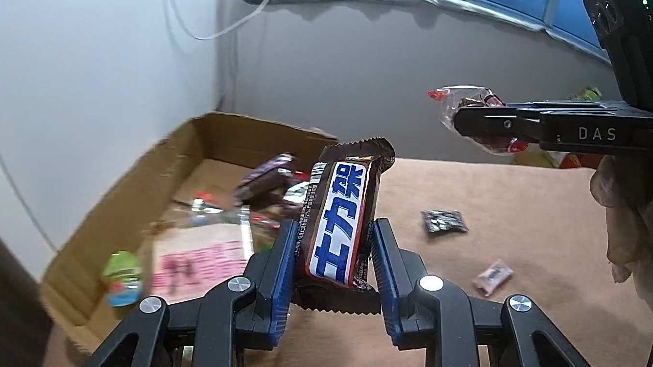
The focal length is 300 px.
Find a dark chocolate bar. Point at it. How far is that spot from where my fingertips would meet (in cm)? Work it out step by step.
Where the fingertips would meet: at (334, 229), depth ~ 13.1 cm
Dark chocolate bar: at (336, 217), depth ~ 11.3 cm
Forward = object depth - fingertip depth = 11.3 - 13.1 = -1.8 cm
Right of the fingertips ~ 0.1 cm
Down from the fingertips ~ -0.9 cm
Straight-line distance = sqrt(forward**2 + right**2 + down**2) = sqrt((-1.8)**2 + 0.1**2 + (-0.9)**2) = 2.0 cm
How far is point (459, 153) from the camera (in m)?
0.94
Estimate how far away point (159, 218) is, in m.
0.27
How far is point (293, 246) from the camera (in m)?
0.11
